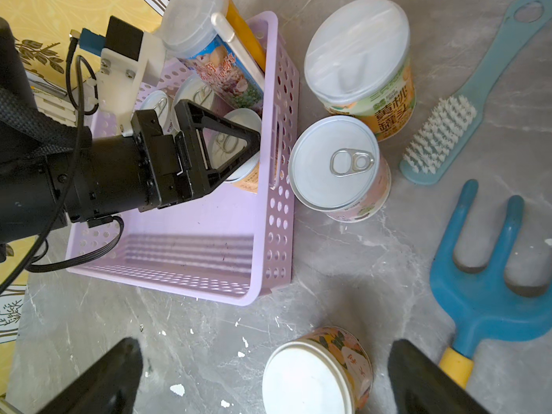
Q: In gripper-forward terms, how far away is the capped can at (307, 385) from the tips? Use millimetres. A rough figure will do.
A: To be level with the capped can at (307, 385), the gripper must still advance 48 millimeters.
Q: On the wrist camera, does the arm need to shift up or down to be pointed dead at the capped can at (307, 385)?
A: To line up on the capped can at (307, 385), the camera view shows the gripper should go down.
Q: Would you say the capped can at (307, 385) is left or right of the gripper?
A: In this image, the capped can at (307, 385) sits on the gripper's right.
